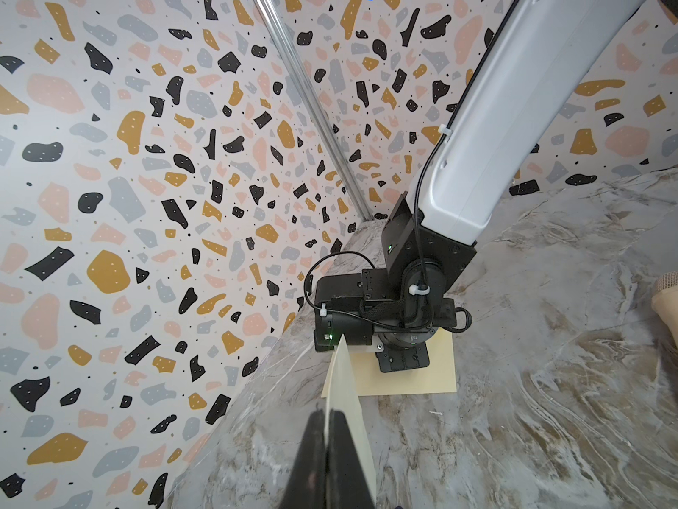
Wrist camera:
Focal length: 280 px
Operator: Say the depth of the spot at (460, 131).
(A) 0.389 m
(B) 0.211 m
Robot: B
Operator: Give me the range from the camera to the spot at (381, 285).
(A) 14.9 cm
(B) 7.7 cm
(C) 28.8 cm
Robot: C
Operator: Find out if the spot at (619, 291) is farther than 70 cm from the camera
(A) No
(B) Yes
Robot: A
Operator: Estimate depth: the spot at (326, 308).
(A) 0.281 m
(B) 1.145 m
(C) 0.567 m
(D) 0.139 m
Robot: A
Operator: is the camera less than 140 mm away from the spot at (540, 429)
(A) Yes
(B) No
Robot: B
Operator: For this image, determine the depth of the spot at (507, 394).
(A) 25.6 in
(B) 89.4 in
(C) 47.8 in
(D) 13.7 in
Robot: D
